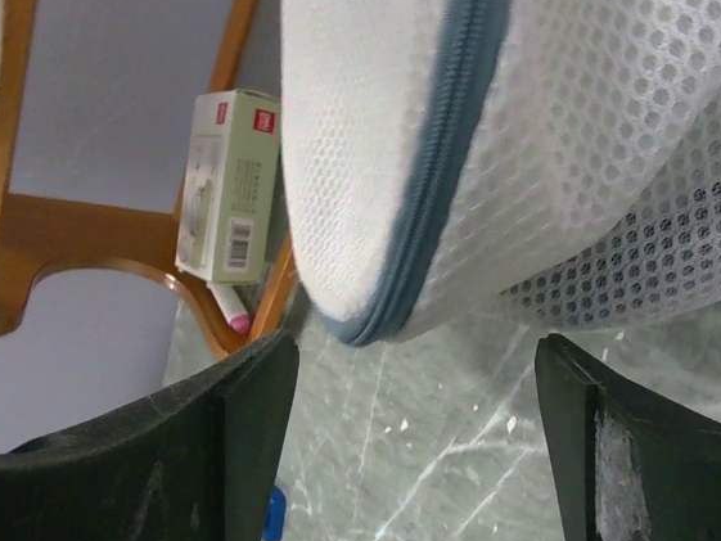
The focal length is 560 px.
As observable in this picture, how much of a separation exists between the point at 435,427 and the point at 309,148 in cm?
13.9

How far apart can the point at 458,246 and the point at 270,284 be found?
0.254 metres

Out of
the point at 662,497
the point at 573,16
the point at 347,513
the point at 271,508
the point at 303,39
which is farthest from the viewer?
the point at 271,508

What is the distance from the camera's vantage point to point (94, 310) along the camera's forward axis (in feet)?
1.703

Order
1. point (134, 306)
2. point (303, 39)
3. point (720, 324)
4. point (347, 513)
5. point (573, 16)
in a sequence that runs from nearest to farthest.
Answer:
point (573, 16) → point (720, 324) → point (303, 39) → point (347, 513) → point (134, 306)

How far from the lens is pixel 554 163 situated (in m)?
0.092

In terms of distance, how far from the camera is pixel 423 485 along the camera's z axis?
0.855 ft

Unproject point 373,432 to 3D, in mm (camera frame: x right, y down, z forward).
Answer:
(7, 85, 293)

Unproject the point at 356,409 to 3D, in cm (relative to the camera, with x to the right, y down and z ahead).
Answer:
(-0.1, 7.6, 30.7)

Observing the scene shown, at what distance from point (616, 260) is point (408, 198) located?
5.0 centimetres

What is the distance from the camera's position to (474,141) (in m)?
0.091

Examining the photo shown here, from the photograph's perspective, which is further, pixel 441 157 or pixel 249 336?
pixel 249 336

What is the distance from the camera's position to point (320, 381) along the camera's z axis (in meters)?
0.337

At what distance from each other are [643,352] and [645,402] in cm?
10.4

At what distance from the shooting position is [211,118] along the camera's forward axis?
35.1 cm

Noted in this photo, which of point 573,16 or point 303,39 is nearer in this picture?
point 573,16

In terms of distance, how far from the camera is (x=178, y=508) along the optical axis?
8.6cm

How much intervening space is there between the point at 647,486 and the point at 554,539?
0.159 m

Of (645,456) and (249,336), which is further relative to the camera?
(249,336)

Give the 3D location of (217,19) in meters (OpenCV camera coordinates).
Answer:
(-0.111, -0.199, 0.461)

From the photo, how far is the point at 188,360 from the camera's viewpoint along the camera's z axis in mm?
505

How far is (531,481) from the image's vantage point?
212mm

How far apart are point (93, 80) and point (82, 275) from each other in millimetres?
161
